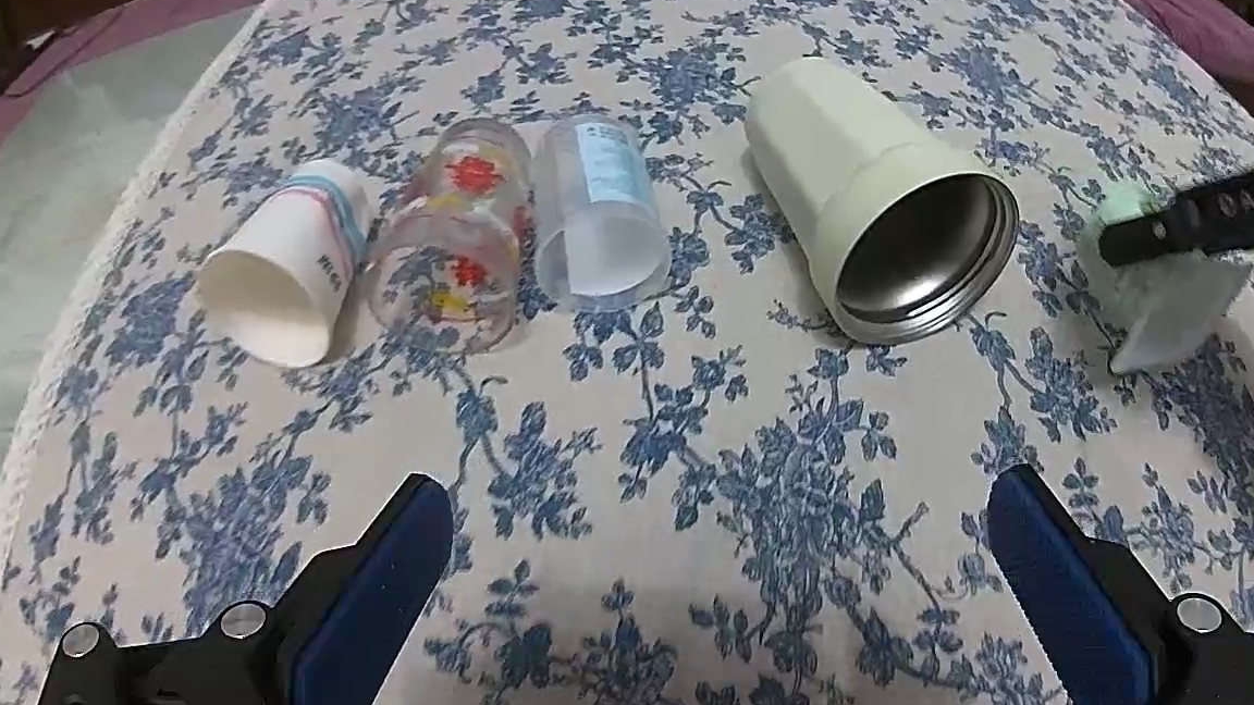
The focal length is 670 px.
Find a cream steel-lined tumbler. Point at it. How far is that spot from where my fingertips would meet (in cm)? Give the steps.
Where the fingertips would meet: at (722, 462), depth ≈ 13.1 cm
Cream steel-lined tumbler: at (869, 192), depth ≈ 24.4 cm
Ahead = object depth - fingertip depth = 24.4 - 13.1 = 11.3 cm
Right of the fingertips ≈ 5.5 cm
Down from the fingertips ≈ -7.1 cm
Total distance = √(ahead² + right² + down²) = √(11.3² + 5.5² + (-7.1)²) = 14.4 cm
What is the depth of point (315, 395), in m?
0.26
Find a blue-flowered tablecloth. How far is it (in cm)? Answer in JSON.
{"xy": [723, 638], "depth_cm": 20.7}
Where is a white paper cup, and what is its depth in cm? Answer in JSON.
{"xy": [287, 273], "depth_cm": 23.6}
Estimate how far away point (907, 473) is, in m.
0.25
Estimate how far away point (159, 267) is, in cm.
30.1
